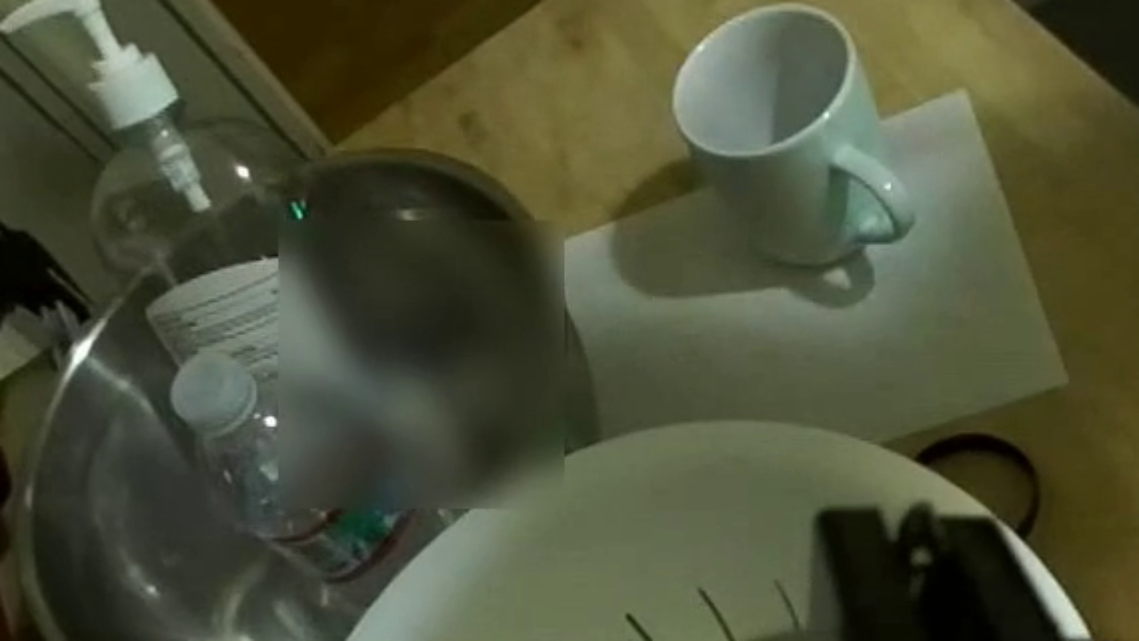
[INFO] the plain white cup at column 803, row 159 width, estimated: 0.078 m.
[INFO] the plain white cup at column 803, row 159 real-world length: 0.113 m.
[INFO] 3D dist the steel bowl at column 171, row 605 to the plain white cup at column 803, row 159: 0.335 m.
